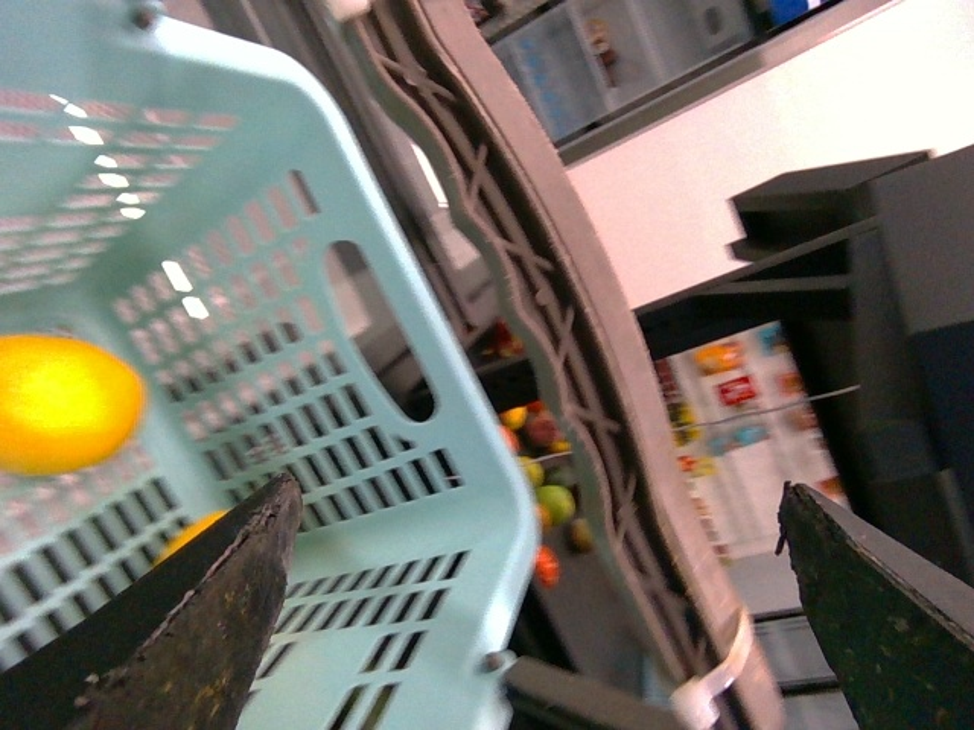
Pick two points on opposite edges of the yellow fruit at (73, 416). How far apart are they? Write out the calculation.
True span ≈ 6.6 cm
Edge pixels: (73, 339), (73, 472)
Span in pixels = 472 − 339 = 133 px
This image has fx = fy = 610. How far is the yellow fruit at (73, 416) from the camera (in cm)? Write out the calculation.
Distance = focal length × true span / span in pixels = 610 × 6.6 / 133 = 30.3 cm
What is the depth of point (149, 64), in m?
0.22
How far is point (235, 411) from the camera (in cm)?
36.3
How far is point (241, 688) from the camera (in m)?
0.08
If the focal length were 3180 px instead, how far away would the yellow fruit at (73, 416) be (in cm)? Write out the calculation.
Distance = focal length × true span / span in pixels = 3180 × 6.6 / 133 = 157.8 cm
